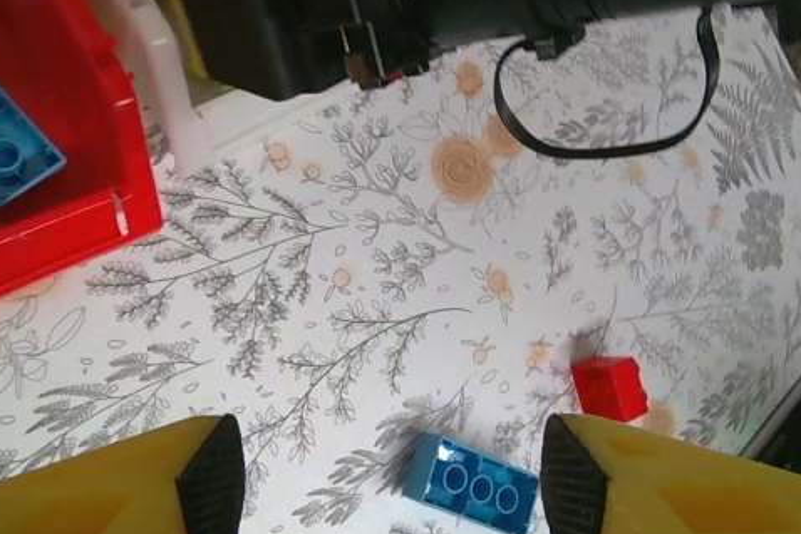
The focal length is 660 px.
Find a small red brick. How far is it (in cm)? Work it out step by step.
Pixel: (609, 387)
Opposite edges: (579, 397), (640, 380)
Apparent size = sqrt((640 - 579)**2 + (397 - 380)**2) = 63 px
True size ~ 3.5 cm
Distance from the camera = focal length * true size / apparent size = 660 * 3.5 / 63 = 36.7 cm
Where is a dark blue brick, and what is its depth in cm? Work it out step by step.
Pixel: (466, 487)
Opposite edges: (462, 515), (485, 453)
Apparent size = sqrt((485 - 462)**2 + (515 - 453)**2) = 66 px
True size ~ 3.1 cm
Distance from the camera = focal length * true size / apparent size = 660 * 3.1 / 66 = 31.0 cm
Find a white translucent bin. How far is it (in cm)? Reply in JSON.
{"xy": [149, 54], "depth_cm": 22.5}
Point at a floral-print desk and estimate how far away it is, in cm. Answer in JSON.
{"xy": [392, 273], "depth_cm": 33.8}
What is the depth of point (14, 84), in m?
0.268
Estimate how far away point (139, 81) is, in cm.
24.0
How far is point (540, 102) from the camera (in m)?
0.405
